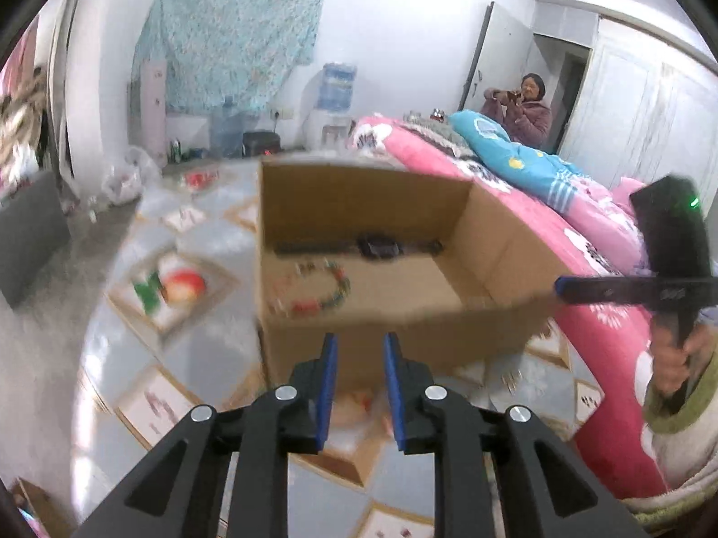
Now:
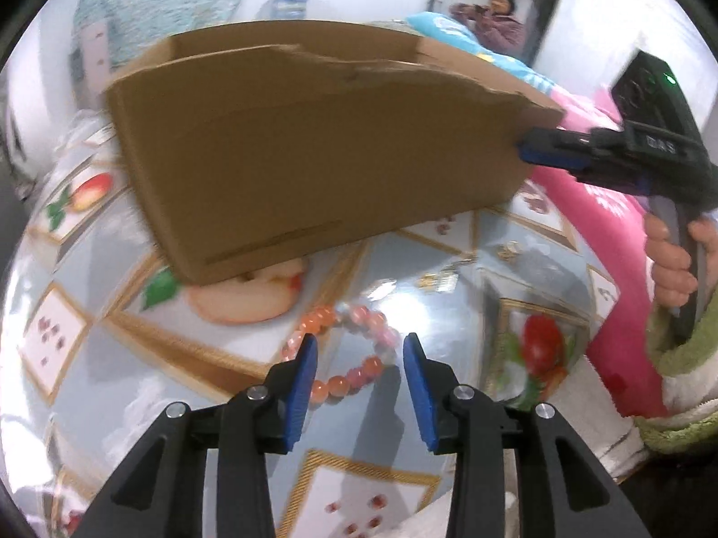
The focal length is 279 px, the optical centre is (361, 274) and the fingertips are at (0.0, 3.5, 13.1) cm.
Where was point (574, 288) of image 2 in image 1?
[559, 401]
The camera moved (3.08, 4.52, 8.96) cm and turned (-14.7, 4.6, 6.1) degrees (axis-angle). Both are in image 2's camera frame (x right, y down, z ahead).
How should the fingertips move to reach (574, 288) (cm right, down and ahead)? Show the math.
In image 1: (559, 401)
Lens distortion: too large to triangulate
Depth by eye ≈ 19.9 cm
Right of the camera ≈ 19.4 cm
Down from the camera ≈ 1.3 cm
From the fingertips = (right, down, depth) − fingertips = (19.4, 1.3, 19.9) − (0.0, 3.5, 13.1) = (19.4, -2.2, 6.8) cm
Between the fingers? no
